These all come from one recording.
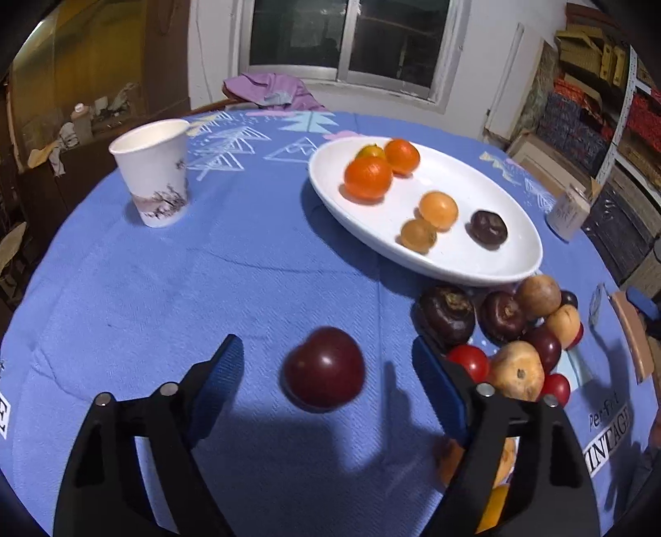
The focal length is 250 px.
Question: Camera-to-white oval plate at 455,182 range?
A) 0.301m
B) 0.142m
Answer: A

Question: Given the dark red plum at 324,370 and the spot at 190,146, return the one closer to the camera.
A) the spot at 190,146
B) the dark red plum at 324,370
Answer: B

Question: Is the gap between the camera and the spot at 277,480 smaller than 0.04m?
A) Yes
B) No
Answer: B

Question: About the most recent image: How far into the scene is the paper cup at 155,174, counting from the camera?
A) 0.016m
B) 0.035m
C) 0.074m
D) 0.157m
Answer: D

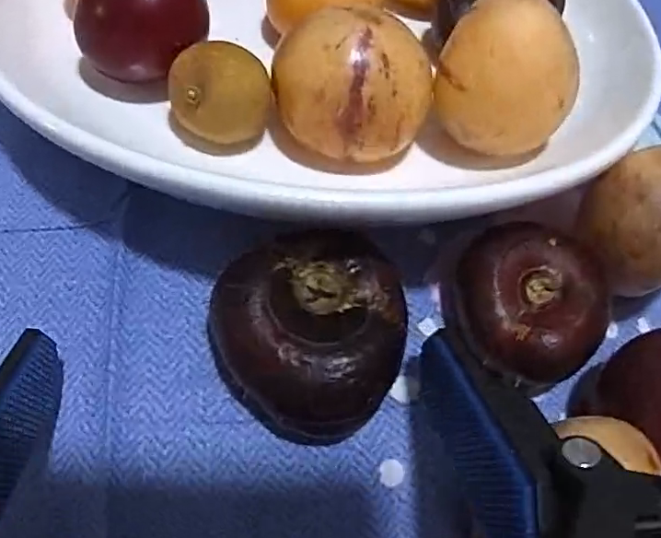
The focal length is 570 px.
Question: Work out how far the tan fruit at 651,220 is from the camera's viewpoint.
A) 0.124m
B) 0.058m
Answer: A

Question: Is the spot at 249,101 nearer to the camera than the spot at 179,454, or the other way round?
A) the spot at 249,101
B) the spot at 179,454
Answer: B

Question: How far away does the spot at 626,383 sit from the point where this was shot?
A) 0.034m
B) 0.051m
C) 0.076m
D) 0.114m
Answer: D

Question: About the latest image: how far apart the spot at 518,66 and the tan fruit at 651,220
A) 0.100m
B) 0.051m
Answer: B

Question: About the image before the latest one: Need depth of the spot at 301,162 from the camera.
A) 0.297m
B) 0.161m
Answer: A

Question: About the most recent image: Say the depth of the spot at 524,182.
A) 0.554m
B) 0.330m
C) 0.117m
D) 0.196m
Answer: C

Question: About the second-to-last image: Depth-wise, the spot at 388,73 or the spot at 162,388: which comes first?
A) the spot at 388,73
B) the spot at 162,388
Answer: B

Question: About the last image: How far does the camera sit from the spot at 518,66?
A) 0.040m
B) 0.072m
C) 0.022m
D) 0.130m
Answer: D

